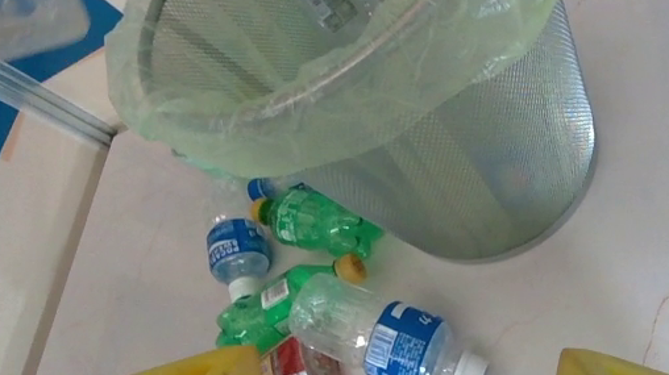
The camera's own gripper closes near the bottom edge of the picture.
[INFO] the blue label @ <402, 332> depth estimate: 0.392 m.
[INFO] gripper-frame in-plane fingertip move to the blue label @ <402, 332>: 0.003 m to the left and 0.202 m down.
